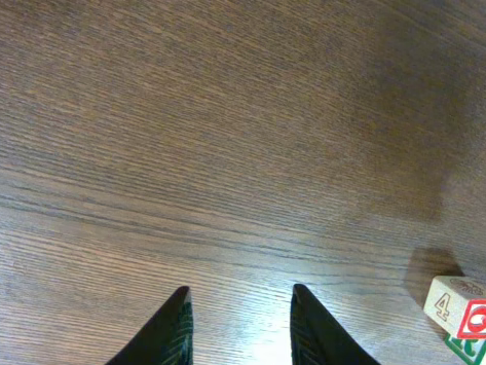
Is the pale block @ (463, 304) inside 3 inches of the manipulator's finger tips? no
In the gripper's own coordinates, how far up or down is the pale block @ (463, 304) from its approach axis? down by 3.6 inches
